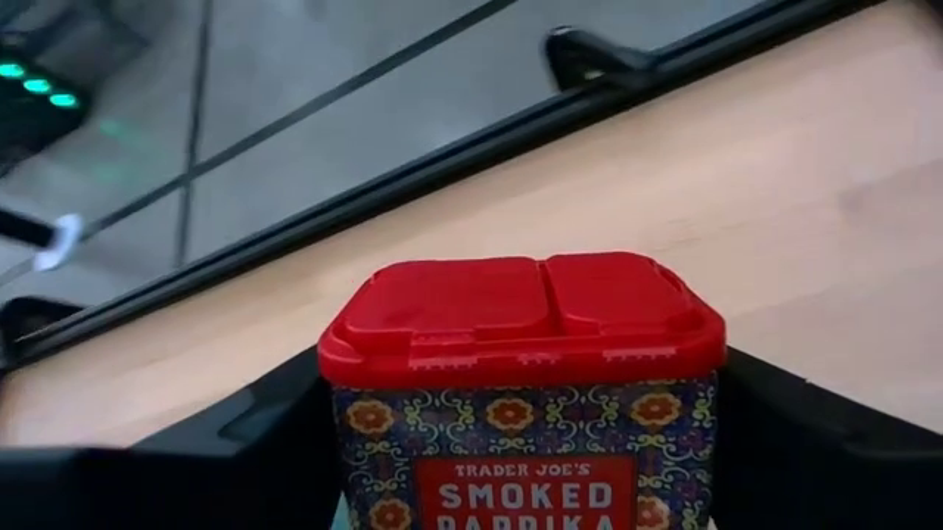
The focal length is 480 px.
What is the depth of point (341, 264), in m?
0.37
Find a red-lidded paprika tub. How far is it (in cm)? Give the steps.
Position in the image: (523, 392)
Opposite edges: (332, 390), (716, 390)
Size in pixels = 716 - 332 = 384 px
Real size ≈ 5.6 cm
Depth = focal length · real size / size in pixels = 480 · 5.6 / 384 = 7.0 cm
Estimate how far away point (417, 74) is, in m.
1.61
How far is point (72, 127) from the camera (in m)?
2.84
